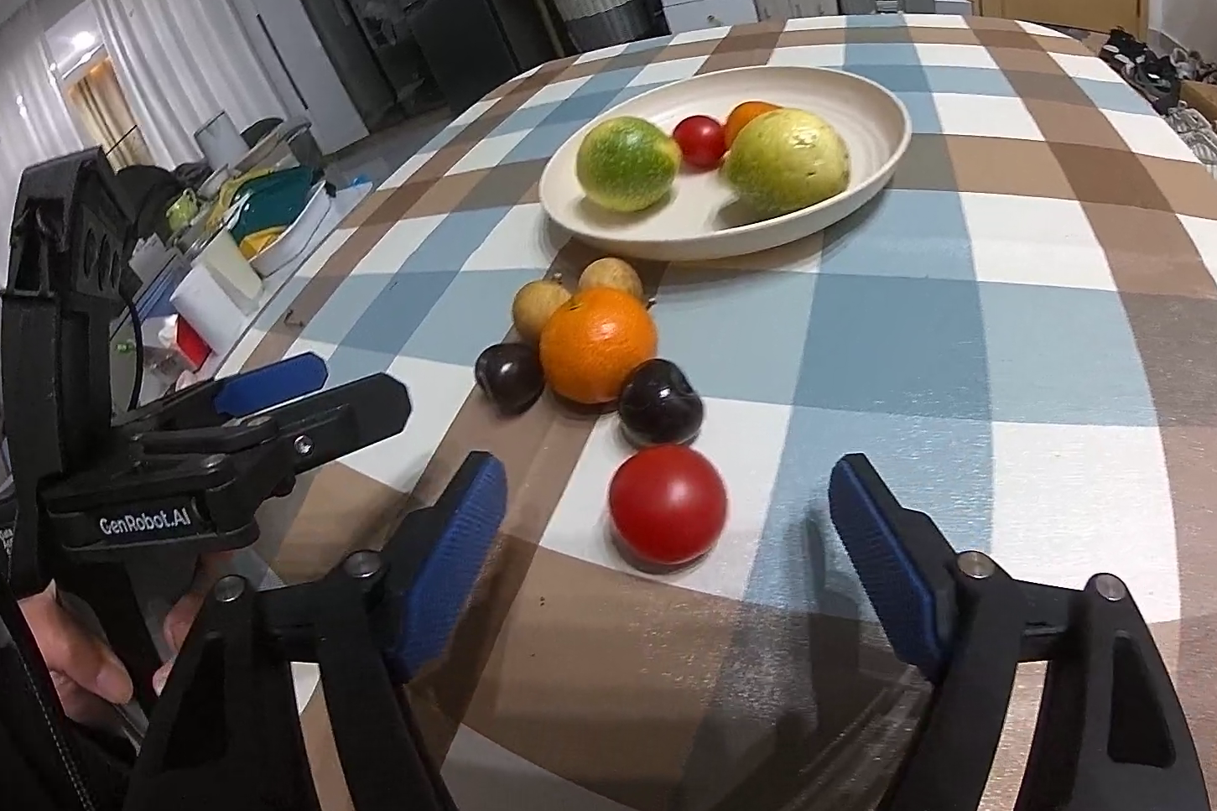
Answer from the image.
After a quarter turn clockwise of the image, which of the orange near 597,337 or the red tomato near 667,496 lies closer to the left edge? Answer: the red tomato
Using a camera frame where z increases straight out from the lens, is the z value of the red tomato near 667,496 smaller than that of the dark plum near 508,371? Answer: yes
